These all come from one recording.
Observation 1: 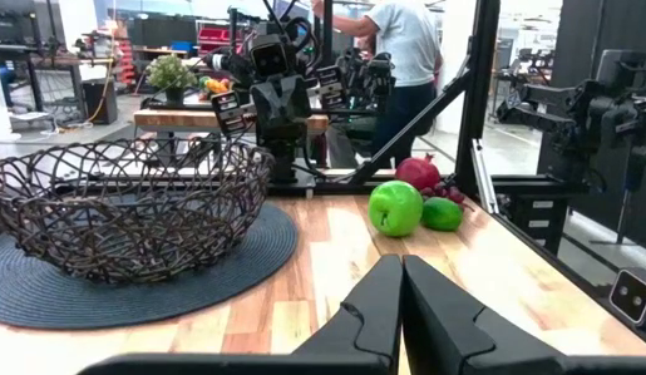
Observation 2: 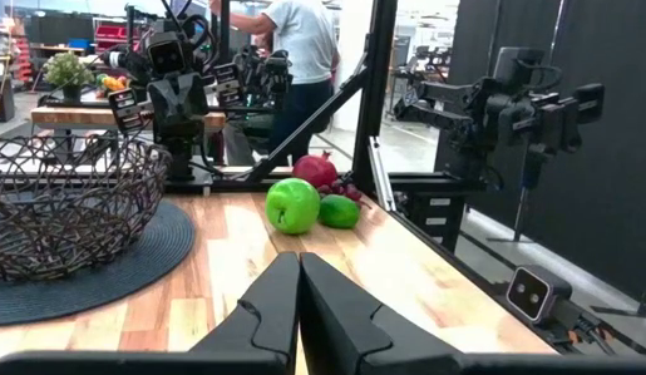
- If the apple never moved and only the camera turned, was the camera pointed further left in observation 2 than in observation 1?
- no
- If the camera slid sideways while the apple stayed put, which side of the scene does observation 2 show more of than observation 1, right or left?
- right
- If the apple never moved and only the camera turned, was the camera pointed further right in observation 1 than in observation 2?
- no
